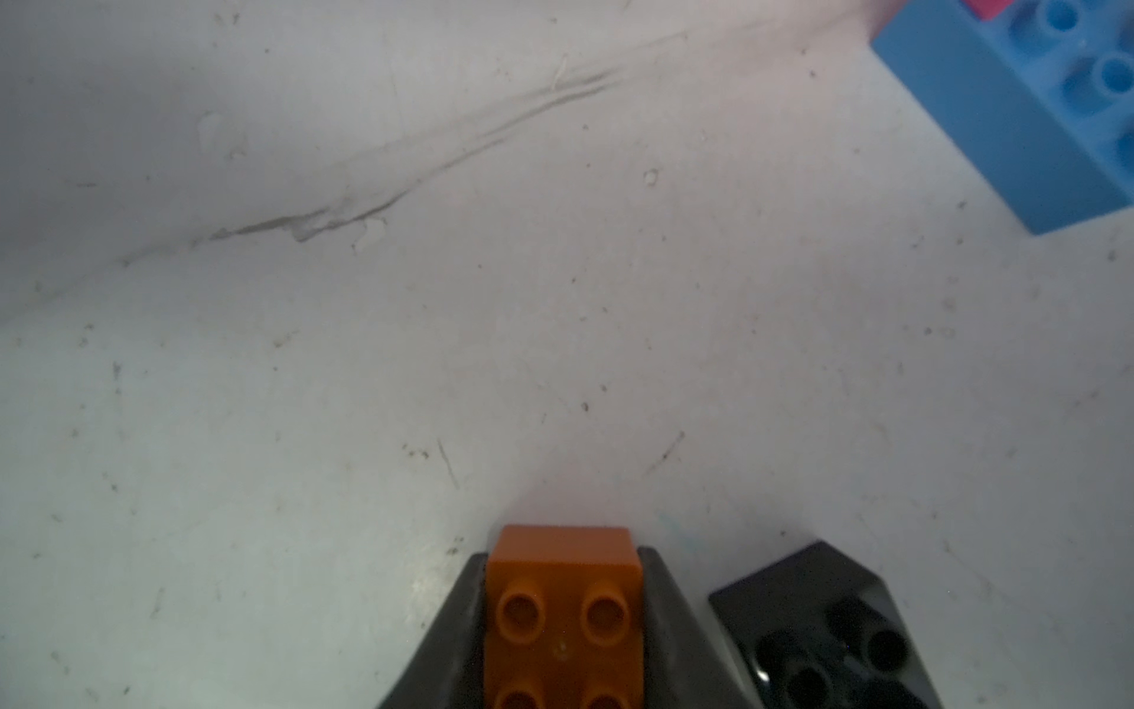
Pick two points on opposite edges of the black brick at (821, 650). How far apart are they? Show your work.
Physical size ≈ 3.3 cm
Edge pixels: (751, 683), (900, 615)
Size in pixels = √((900 - 751)² + (683 - 615)²) = 164 px
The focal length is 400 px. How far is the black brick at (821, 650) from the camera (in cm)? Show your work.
Depth = focal length · physical size / size in pixels = 400 · 3.3 / 164 = 8.0 cm
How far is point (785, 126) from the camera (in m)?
0.106
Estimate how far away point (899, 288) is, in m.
0.102
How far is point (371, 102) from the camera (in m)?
0.112
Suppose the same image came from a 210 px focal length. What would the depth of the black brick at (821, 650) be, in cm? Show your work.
Depth = focal length · physical size / size in pixels = 210 · 3.3 / 164 = 4.2 cm
